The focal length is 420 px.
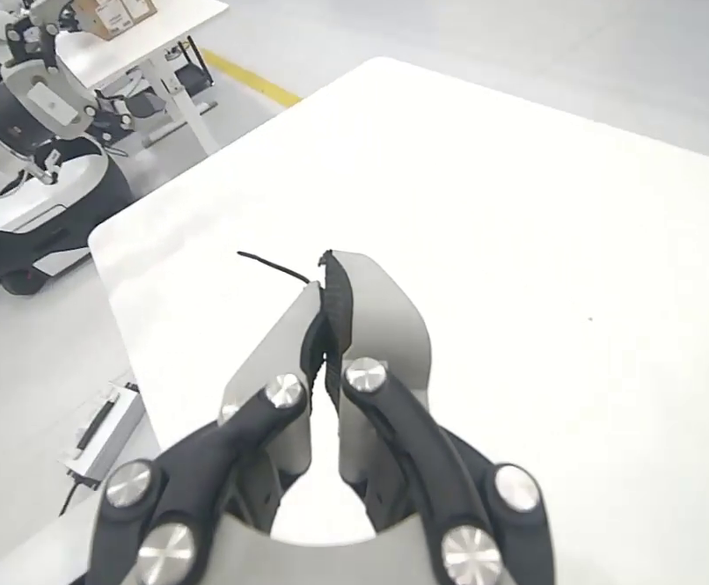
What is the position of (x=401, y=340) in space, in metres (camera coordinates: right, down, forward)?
(0.012, 0.011, 0.096)

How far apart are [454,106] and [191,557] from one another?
1.943ft

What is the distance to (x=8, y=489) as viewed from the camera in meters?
1.14

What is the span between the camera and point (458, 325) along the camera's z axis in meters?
0.36

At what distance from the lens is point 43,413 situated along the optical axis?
4.132ft

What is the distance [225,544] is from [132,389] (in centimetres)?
127.7

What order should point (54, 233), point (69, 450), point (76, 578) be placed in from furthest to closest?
point (54, 233) → point (69, 450) → point (76, 578)

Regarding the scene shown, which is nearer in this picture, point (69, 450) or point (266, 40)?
point (69, 450)

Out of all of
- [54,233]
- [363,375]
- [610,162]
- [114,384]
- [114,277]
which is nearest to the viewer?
[363,375]

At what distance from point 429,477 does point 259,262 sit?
1.374ft

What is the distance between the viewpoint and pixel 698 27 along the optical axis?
1.48 meters

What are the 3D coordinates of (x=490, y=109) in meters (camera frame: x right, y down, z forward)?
(0.177, -0.239, 0.523)

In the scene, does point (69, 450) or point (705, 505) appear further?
point (69, 450)

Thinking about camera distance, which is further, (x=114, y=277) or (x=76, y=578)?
(x=76, y=578)

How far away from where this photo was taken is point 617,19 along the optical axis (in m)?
1.63

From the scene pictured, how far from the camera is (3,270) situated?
1.49 m

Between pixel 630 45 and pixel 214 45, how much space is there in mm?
2397

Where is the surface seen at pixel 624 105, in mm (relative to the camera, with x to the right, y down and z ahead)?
(912, -635, 1382)

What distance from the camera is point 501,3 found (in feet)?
6.35

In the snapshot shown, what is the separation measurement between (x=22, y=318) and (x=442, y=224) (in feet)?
6.09

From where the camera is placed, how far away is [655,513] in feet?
0.86

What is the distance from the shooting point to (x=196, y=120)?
4.980 feet

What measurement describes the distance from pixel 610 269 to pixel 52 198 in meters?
1.80
